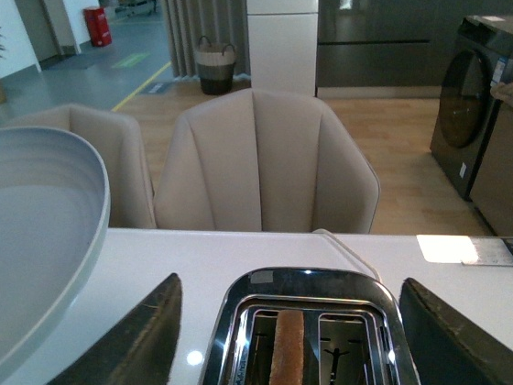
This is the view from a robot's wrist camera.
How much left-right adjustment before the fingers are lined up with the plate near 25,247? 0.146 m left
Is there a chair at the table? Yes, there are padded beige chairs at the table.
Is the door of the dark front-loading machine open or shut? Shut.
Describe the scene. A shiny chrome toaster with a brown slice in one slot sits on a white table, with a pale round plate at the left and black gripper fingers at the bottom. Beige padded chairs stand on the far side of the table. Behind them are a wood-look floor, a basket, cabinets and a dark front-loading machine.
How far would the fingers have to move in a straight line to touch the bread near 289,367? Approx. 0.126 m
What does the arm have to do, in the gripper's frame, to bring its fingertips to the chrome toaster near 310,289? 0.032 m right; 0.145 m down; 0.157 m forward
